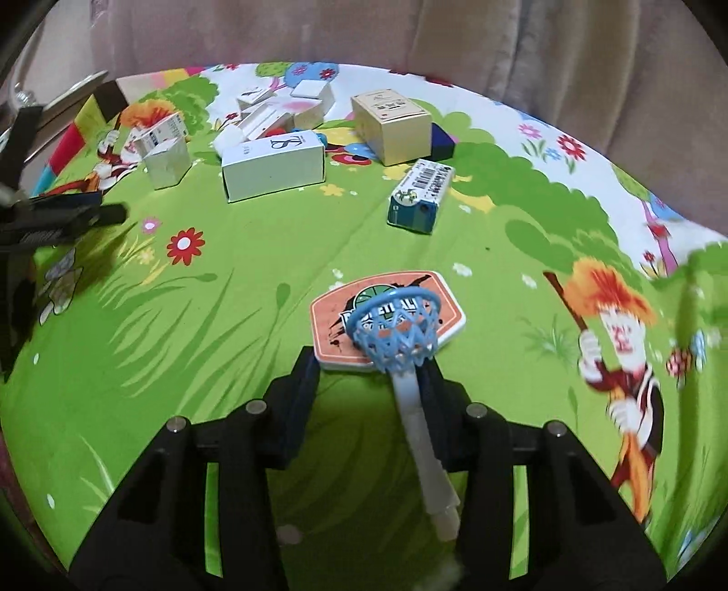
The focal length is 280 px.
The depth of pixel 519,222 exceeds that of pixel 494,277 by 4 cm.
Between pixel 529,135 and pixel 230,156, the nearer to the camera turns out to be pixel 230,156.
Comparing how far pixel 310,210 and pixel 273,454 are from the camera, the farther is pixel 310,210.
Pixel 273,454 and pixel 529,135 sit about 39 cm from each other.
